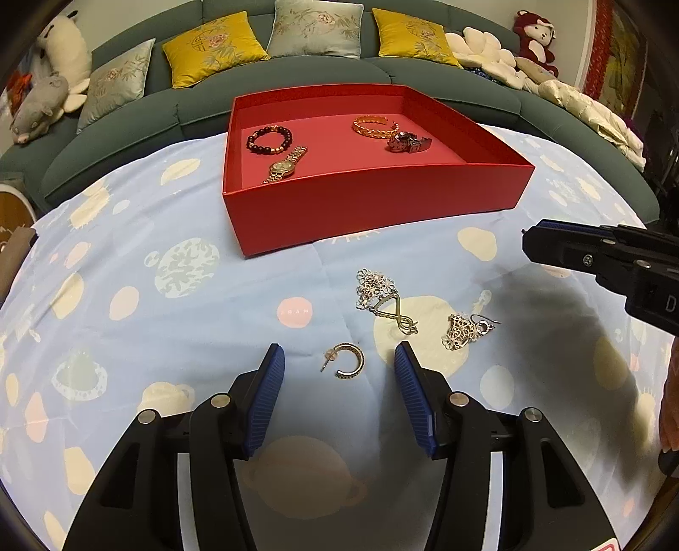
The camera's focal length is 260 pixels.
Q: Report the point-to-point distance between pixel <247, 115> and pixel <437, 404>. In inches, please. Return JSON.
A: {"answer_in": 13.9}
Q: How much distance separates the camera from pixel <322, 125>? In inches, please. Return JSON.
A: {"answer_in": 11.2}
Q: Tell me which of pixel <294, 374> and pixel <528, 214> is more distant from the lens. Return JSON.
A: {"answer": "pixel <528, 214>"}
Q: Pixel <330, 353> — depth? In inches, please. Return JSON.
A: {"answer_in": 4.9}
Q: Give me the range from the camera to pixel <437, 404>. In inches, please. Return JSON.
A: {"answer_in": 3.0}
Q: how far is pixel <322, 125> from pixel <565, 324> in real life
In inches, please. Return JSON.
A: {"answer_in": 12.9}
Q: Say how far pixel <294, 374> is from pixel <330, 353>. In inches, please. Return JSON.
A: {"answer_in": 0.8}
